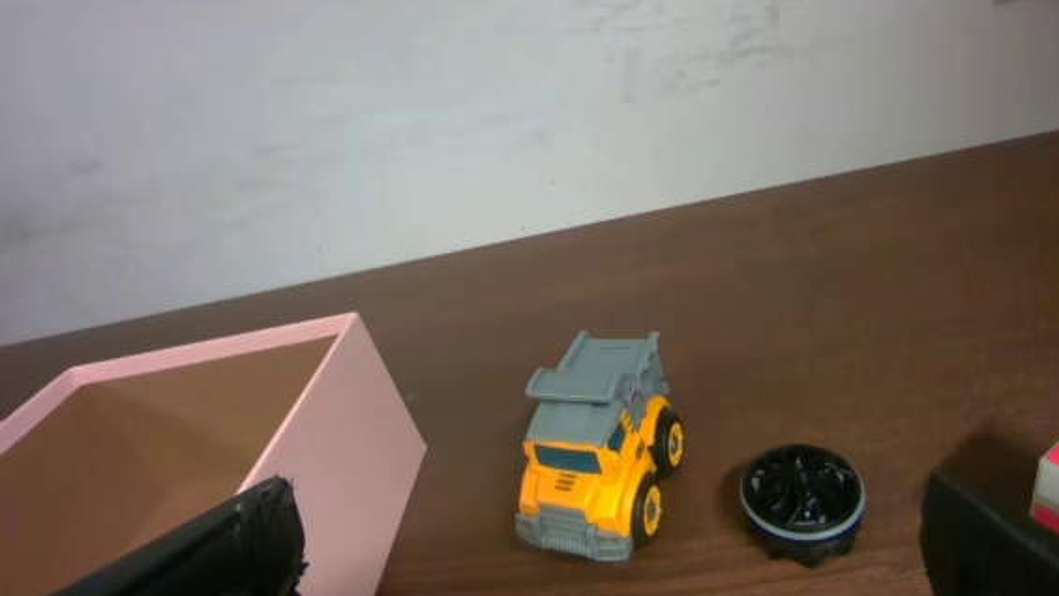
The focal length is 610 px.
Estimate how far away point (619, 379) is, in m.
0.287
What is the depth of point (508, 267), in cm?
58.0
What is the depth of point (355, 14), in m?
0.547
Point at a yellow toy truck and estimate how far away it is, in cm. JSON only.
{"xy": [606, 428], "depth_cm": 26.6}
